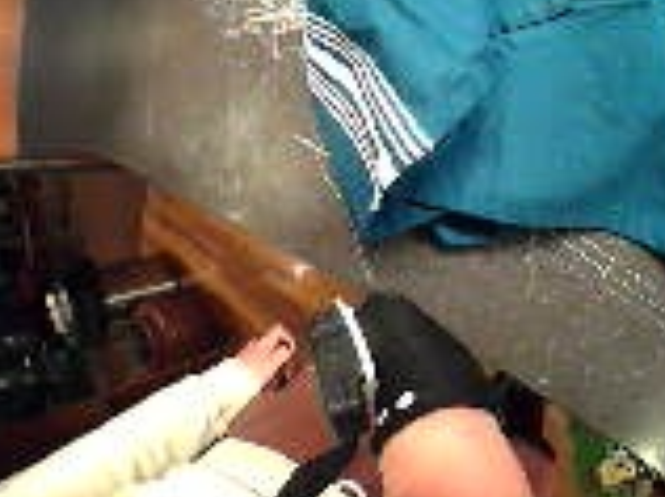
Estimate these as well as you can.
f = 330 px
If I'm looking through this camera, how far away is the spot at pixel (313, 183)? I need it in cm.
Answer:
Measured from the camera, the spot at pixel (313, 183) is 31.5 cm away.
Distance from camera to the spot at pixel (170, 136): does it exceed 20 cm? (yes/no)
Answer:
yes
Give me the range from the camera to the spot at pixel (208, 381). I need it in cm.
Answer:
From the look of it, the spot at pixel (208, 381) is 33.0 cm from the camera.
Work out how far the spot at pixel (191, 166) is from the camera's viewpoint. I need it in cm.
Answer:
From the lens, the spot at pixel (191, 166) is about 41.4 cm away.
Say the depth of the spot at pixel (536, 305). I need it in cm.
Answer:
From the look of it, the spot at pixel (536, 305) is 23.0 cm from the camera.
